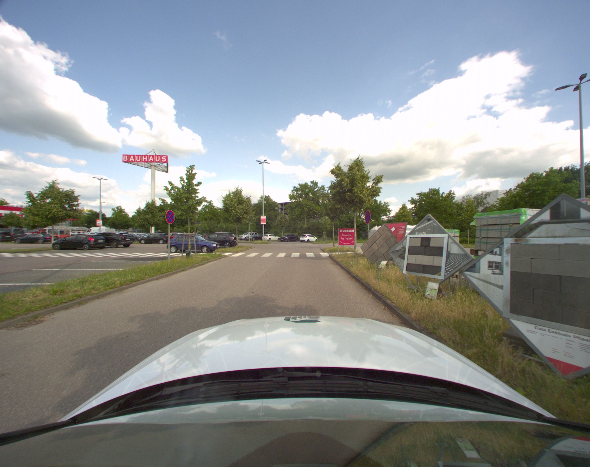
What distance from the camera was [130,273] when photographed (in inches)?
291

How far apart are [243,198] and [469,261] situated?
1972cm

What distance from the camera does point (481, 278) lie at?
283cm

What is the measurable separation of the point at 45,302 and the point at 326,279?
6.54 metres

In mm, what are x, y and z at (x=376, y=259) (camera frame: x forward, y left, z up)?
(7690, -2709, -944)

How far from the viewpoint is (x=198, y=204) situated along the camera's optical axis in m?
11.8

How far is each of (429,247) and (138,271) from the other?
8.63 meters

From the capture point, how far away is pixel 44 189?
20242mm

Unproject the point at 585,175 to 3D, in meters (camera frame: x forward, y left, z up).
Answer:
(15.86, -20.54, 3.98)

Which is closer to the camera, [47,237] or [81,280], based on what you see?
[81,280]

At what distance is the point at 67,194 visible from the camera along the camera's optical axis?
20.5 m

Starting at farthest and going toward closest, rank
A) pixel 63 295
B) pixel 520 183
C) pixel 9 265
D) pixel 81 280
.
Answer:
1. pixel 520 183
2. pixel 9 265
3. pixel 81 280
4. pixel 63 295

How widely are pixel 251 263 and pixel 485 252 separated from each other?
9485 mm

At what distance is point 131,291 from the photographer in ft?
19.1

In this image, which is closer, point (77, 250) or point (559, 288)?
point (559, 288)

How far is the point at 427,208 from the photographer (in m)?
44.5

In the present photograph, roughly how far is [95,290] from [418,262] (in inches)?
304

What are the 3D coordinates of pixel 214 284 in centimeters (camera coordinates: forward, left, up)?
(657, 254, -152)

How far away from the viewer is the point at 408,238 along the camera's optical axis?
5.22 meters

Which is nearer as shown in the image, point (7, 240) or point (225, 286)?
point (225, 286)

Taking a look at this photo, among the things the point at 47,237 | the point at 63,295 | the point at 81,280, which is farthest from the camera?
the point at 47,237

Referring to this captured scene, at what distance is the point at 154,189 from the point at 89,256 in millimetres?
50580

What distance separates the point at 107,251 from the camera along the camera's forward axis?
18804 mm
